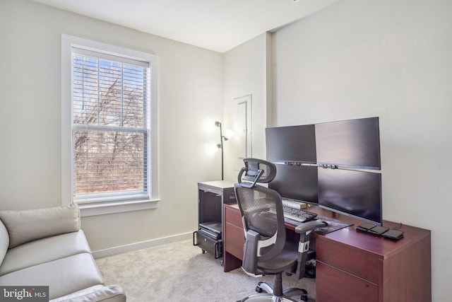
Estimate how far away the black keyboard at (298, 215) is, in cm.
202.1
